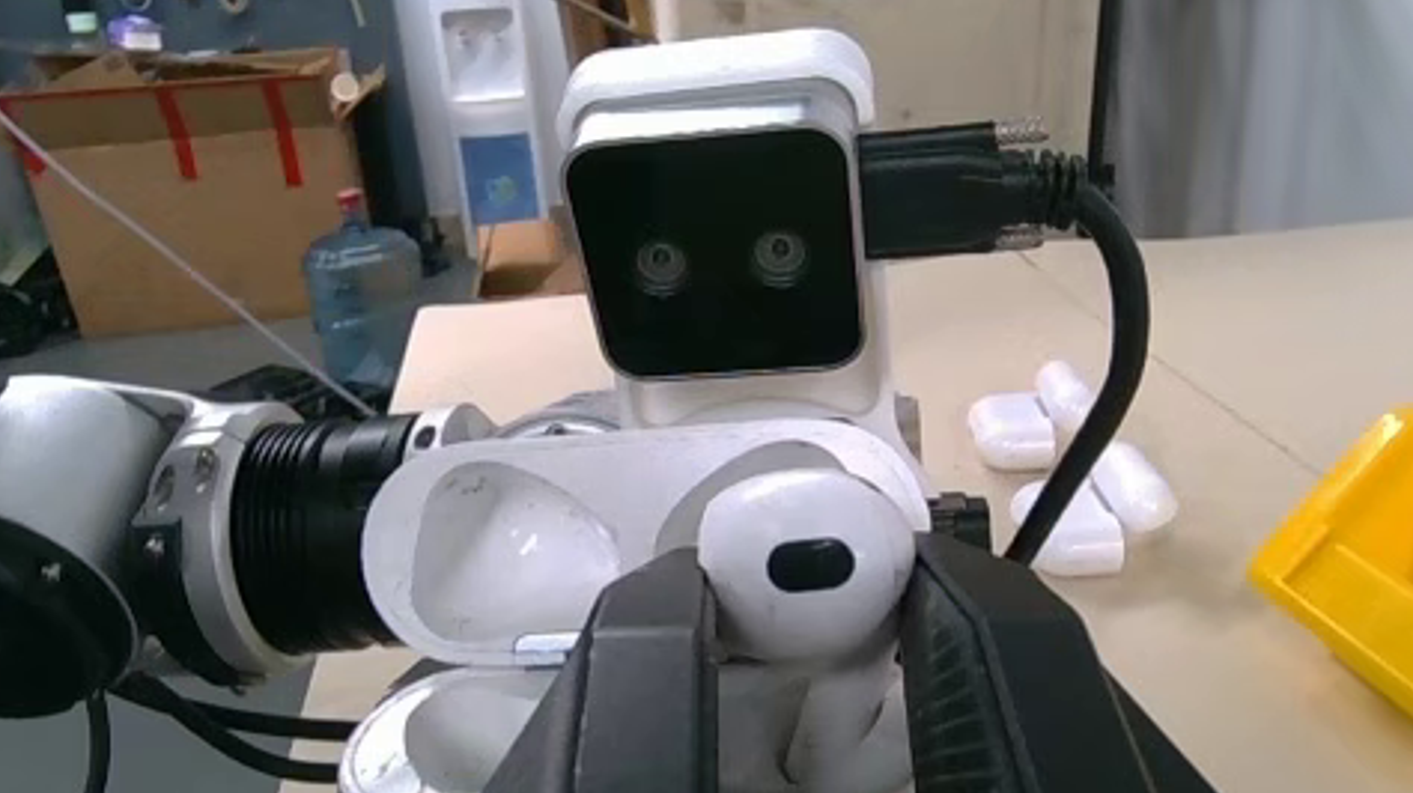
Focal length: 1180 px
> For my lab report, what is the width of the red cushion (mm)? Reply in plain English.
I don't see any red cushion in this image.
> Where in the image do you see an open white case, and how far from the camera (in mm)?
column 502, row 553, 147 mm
